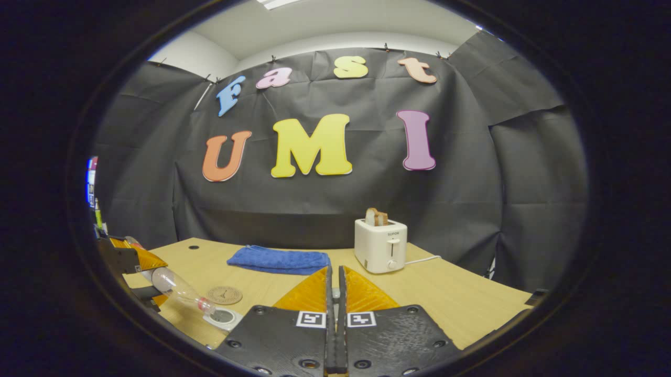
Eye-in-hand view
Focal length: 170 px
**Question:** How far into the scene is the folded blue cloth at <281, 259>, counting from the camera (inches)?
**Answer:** Estimated at 19.7 in.

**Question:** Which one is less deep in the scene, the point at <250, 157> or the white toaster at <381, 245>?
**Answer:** The nearer one is the white toaster at <381, 245>.

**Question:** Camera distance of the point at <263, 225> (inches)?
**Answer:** Looks like 25.7 in.

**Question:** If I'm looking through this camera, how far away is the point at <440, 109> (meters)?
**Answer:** Close to 0.564 m.

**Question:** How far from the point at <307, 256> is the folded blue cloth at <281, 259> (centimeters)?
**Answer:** Straight line: 9.3 cm.

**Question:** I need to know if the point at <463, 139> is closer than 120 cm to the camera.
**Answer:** yep

